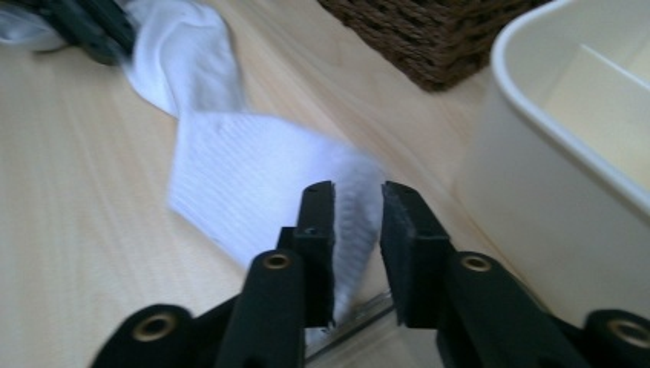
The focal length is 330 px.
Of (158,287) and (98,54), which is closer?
(158,287)

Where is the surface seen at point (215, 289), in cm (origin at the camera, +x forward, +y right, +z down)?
(14.9, -4.9, 4.7)

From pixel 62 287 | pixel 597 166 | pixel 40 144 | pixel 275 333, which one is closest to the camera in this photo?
pixel 275 333

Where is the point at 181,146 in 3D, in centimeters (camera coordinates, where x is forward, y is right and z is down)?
(17.5, -7.5, -2.0)

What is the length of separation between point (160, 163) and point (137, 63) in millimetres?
74

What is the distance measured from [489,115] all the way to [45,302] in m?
0.205

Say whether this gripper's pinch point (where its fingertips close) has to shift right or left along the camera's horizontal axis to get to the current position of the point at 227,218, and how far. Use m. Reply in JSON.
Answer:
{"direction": "left", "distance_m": 0.055}

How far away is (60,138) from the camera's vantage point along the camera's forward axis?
0.671 ft

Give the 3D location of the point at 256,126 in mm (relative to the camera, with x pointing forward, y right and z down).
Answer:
(171, -35, -29)

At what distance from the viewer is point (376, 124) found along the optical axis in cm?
18.3

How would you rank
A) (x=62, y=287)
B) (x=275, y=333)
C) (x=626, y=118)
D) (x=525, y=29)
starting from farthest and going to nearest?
(x=62, y=287) → (x=626, y=118) → (x=525, y=29) → (x=275, y=333)

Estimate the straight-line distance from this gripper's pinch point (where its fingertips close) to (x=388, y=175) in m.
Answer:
0.060

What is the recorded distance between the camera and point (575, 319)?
11.6cm

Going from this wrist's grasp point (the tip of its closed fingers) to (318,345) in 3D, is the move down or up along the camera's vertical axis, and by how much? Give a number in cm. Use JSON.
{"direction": "down", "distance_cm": 5.7}

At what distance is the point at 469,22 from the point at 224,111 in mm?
132

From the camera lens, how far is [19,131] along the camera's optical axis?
0.211m

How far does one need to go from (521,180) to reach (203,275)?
134 mm

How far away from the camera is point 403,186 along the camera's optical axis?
3.82 inches

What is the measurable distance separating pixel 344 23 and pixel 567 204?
18.0cm

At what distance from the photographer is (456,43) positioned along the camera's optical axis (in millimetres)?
160

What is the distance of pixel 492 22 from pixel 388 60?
59 mm

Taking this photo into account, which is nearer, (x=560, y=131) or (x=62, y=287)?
(x=560, y=131)

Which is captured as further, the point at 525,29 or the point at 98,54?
the point at 98,54

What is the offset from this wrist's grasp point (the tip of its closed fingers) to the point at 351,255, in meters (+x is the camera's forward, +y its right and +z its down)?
(0.011, 0.001, 0.020)

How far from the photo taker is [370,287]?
13.5cm

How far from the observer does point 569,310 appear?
0.116m

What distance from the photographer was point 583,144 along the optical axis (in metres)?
0.078
